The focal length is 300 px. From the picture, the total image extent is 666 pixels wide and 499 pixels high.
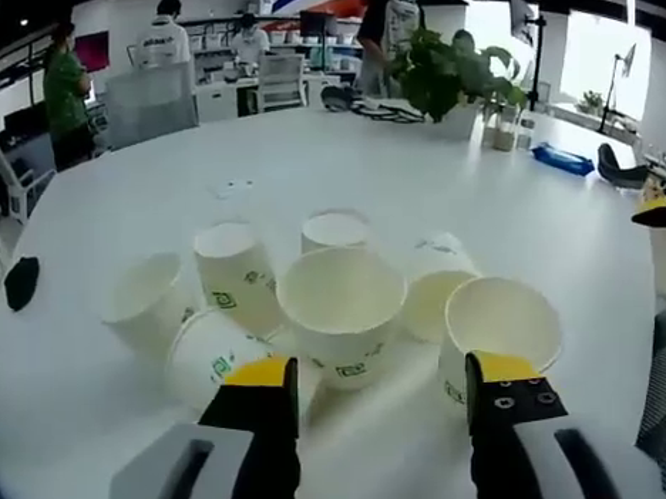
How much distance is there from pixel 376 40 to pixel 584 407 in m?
1.698

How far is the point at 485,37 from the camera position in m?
4.035

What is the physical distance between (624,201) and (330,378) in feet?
2.364

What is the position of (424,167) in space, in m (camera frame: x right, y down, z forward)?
(0.179, -0.162, 0.560)

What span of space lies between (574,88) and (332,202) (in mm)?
5441

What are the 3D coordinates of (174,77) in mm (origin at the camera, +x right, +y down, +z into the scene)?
(-805, -784, 1141)

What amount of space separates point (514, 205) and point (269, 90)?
2.756 m

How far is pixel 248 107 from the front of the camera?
8.852 ft

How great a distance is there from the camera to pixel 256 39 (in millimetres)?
3001

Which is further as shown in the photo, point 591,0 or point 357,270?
point 591,0

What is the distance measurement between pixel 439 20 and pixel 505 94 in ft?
20.117

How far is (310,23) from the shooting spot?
3.129 m

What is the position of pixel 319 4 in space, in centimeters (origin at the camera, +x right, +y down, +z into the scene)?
(-47.3, -464.4, 443.6)

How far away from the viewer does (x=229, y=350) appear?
15.6cm

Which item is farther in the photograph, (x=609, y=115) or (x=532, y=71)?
(x=609, y=115)

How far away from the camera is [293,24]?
14.021 ft

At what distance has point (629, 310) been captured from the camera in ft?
0.702

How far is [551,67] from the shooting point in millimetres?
3440

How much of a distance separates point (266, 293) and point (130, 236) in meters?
0.294

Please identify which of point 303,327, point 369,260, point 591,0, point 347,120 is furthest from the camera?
point 591,0

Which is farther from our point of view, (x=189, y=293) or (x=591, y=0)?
(x=591, y=0)

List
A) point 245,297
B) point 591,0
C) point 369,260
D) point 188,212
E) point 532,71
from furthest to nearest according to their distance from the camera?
1. point 591,0
2. point 532,71
3. point 188,212
4. point 245,297
5. point 369,260

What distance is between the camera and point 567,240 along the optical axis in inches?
13.20
